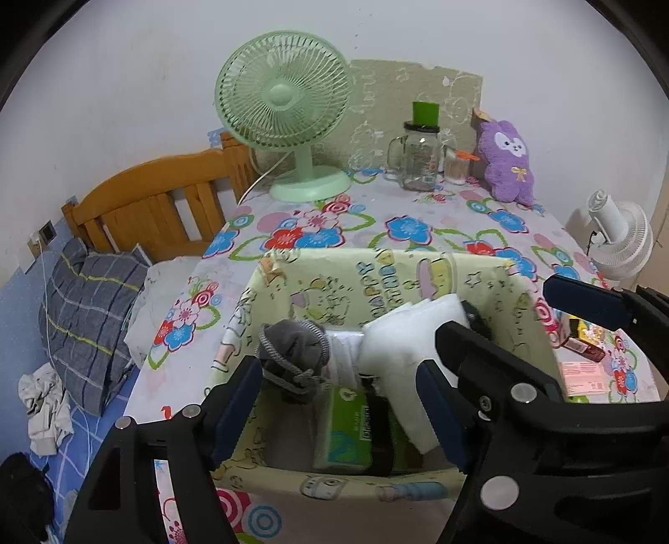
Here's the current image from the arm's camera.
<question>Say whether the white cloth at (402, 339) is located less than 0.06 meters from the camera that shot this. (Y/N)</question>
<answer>N</answer>
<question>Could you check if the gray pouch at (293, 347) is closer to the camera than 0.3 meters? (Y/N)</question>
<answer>Y</answer>
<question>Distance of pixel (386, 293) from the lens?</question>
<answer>0.196 meters</answer>
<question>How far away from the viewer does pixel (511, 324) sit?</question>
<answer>0.153 meters</answer>
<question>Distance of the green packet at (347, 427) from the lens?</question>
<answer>0.134 meters</answer>
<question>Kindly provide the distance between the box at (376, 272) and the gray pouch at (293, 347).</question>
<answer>0.081 meters</answer>
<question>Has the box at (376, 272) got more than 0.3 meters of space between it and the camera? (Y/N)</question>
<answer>N</answer>
